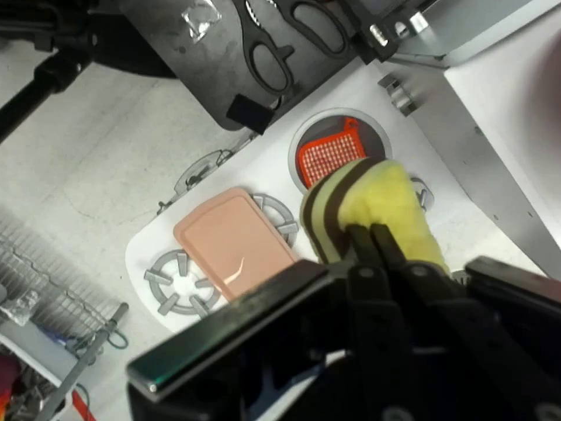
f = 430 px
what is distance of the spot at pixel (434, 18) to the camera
444 millimetres.
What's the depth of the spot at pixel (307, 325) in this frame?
112 millimetres.
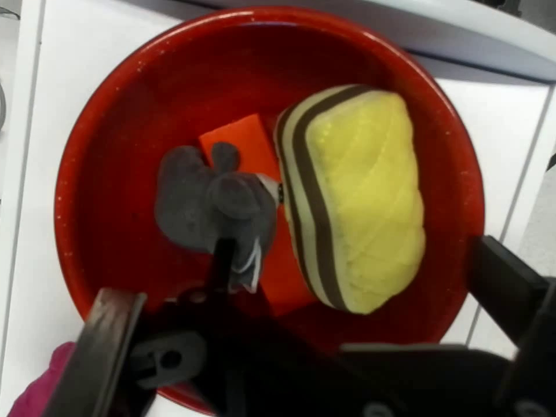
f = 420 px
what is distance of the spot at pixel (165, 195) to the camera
179 millimetres.
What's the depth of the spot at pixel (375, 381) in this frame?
78 millimetres.
